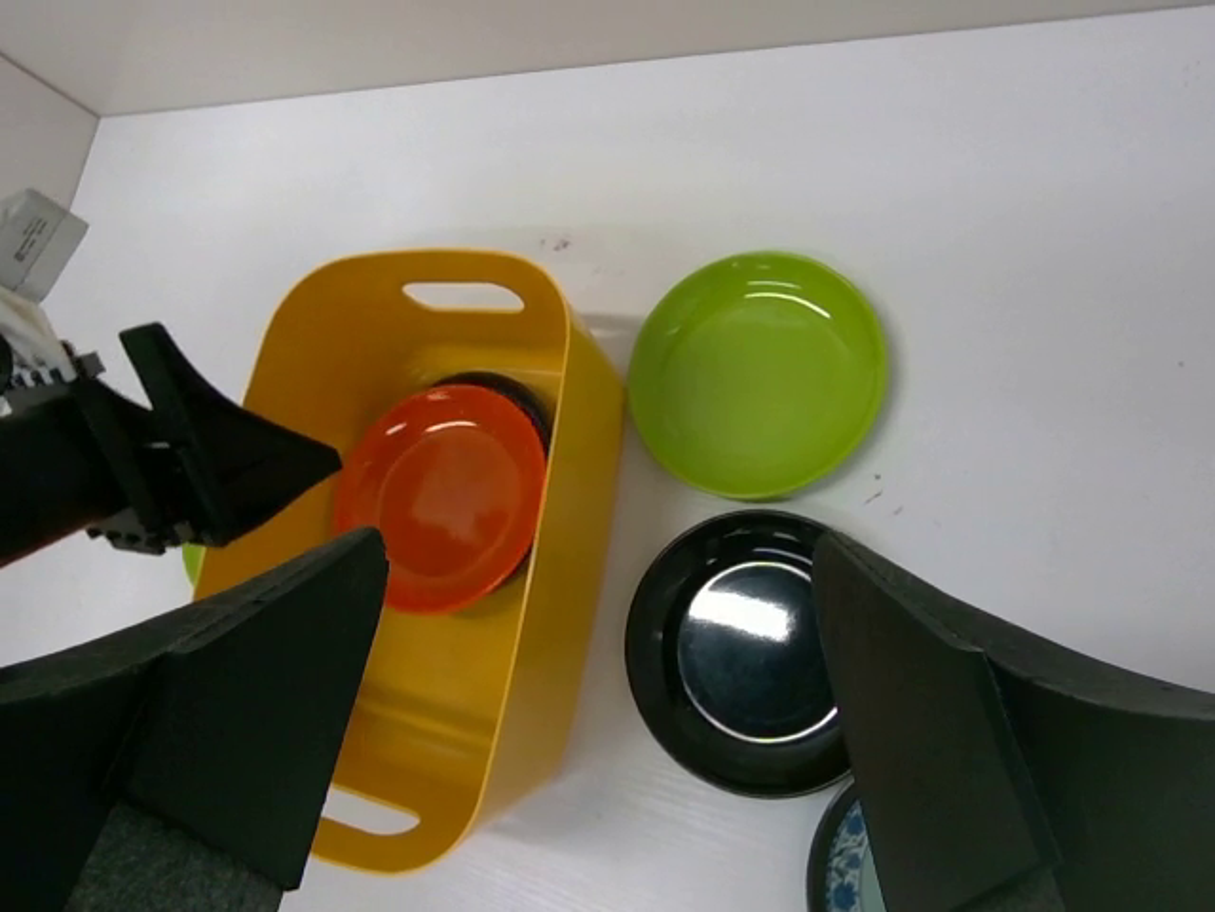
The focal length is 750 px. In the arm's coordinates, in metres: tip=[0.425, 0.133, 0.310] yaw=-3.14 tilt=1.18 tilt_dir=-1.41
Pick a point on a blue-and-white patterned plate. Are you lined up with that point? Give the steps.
Blue-and-white patterned plate: pixel (841, 884)
Where the gripper would land, going straight down: (808, 622)
Gap right in the image ≈ 0.010 m
Gap up in the image ≈ -0.129 m
Image right, in the arm's axes = (cos(yaw), sin(yaw)) = (cos(-3.14), sin(-3.14)) = (-1.000, -0.002)
Image up, in the arm's axes = (-sin(yaw), cos(yaw)) = (0.002, -1.000)
Move = gap right × image right + gap up × image up = 0.010 × (-1.000, -0.002) + (-0.129) × (0.002, -1.000) = (-0.010, 0.129) m
New position = tip + move = (0.425, 0.133) + (-0.010, 0.129) = (0.415, 0.262) m
Distance to move = √((-0.010)² + 0.129²) = 0.129 m
Lined up (within 0.02 m)? 0.129 ≥ 0.02, so no
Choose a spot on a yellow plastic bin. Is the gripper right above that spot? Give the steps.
Yellow plastic bin: pixel (466, 703)
Where the gripper would land, going straight down: (808, 622)
Gap right in the image ≈ -0.214 m
Gap up in the image ≈ -0.048 m
Image right, in the arm's axes = (cos(yaw), sin(yaw)) = (cos(-3.14), sin(-3.14)) = (-1.000, -0.002)
Image up, in the arm's axes = (-sin(yaw), cos(yaw)) = (0.002, -1.000)
Move = gap right × image right + gap up × image up = -0.214 × (-1.000, -0.002) + (-0.048) × (0.002, -1.000) = (0.214, 0.048) m
New position = tip + move = (0.425, 0.133) + (0.214, 0.048) = (0.639, 0.181) m
Distance to move = √(0.214² + 0.048²) = 0.219 m
Lined up (within 0.02 m)? 0.219 ≥ 0.02, so no
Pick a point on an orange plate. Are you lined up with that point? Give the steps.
Orange plate: pixel (445, 474)
Where the gripper would land, going straight down: (808, 622)
Gap right in the image ≈ -0.227 m
Gap up in the image ≈ 0.097 m
Image right, in the arm's axes = (cos(yaw), sin(yaw)) = (cos(-3.14), sin(-3.14)) = (-1.000, -0.002)
Image up, in the arm's axes = (-sin(yaw), cos(yaw)) = (0.002, -1.000)
Move = gap right × image right + gap up × image up = -0.227 × (-1.000, -0.002) + 0.097 × (0.002, -1.000) = (0.227, -0.097) m
New position = tip + move = (0.425, 0.133) + (0.227, -0.097) = (0.652, 0.036) m
Distance to move = √(0.227² + (-0.097)²) = 0.247 m
Lined up (within 0.02 m)? 0.247 ≥ 0.02, so no
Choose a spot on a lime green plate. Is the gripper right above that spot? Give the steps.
Lime green plate: pixel (756, 371)
Where the gripper would land, going straight down: (808, 622)
Gap right in the image ≈ -0.020 m
Gap up in the image ≈ 0.147 m
Image right, in the arm's axes = (cos(yaw), sin(yaw)) = (cos(-3.14), sin(-3.14)) = (-1.000, -0.002)
Image up, in the arm's axes = (-sin(yaw), cos(yaw)) = (0.002, -1.000)
Move = gap right × image right + gap up × image up = -0.020 × (-1.000, -0.002) + 0.147 × (0.002, -1.000) = (0.020, -0.147) m
New position = tip + move = (0.425, 0.133) + (0.020, -0.147) = (0.445, -0.014) m
Distance to move = √(0.020² + (-0.147)²) = 0.148 m
Lined up (within 0.02 m)? 0.148 ≥ 0.02, so no
